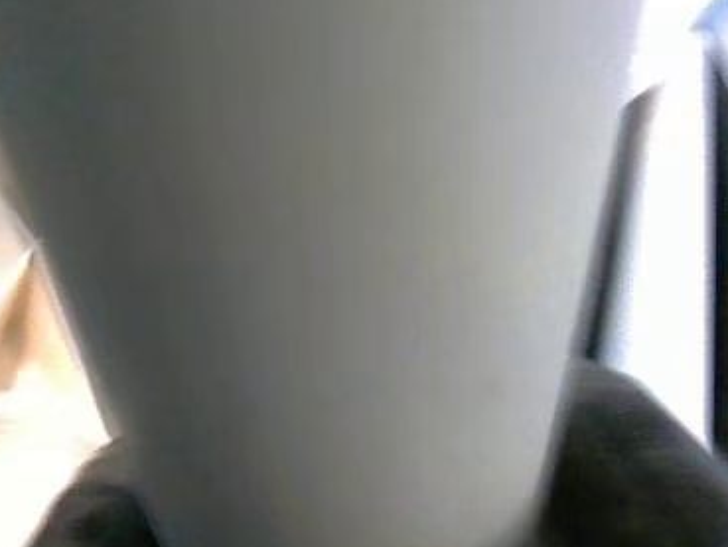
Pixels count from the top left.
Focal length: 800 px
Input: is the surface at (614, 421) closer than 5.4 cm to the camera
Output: no
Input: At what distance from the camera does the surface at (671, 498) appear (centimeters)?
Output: 6.5 cm
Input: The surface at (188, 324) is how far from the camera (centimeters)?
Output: 5.2 cm
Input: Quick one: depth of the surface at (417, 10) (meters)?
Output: 0.051 m
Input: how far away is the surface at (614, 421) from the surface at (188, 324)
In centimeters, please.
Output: 4.1 cm
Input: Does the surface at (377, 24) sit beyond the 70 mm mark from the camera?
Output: no
